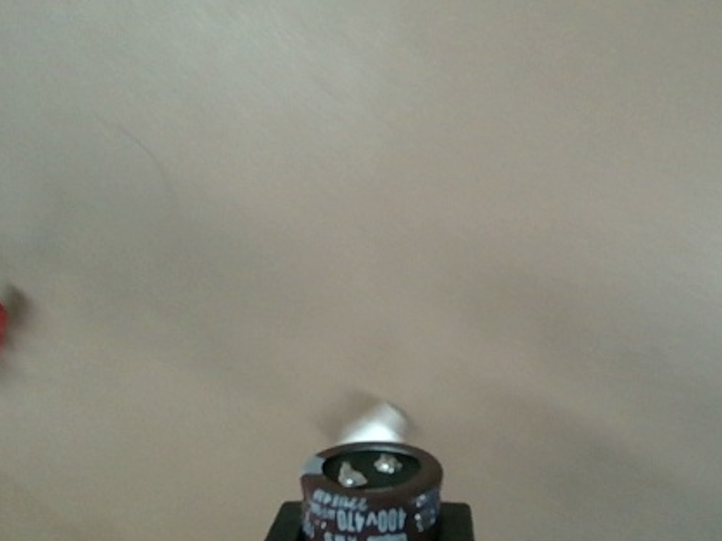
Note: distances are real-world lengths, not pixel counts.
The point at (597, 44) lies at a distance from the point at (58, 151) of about 232 millimeters.
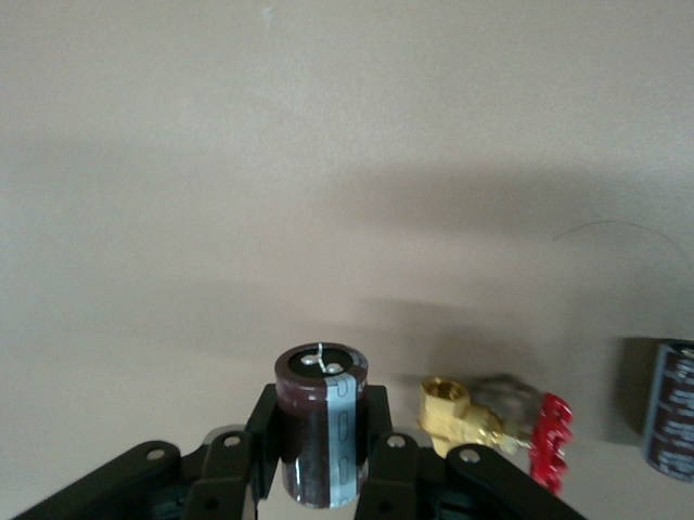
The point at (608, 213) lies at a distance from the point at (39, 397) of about 373 millimeters.
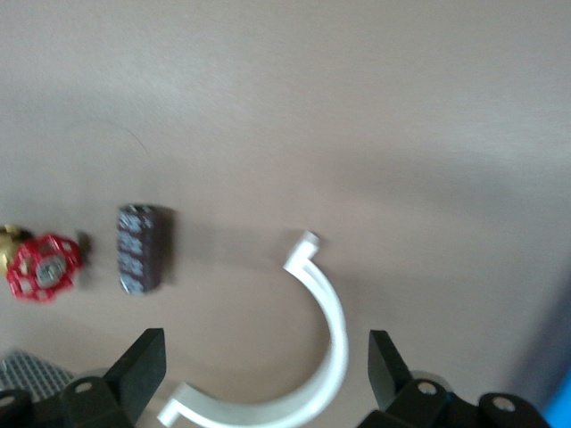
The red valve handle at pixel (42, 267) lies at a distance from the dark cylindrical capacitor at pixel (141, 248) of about 72 millimeters.
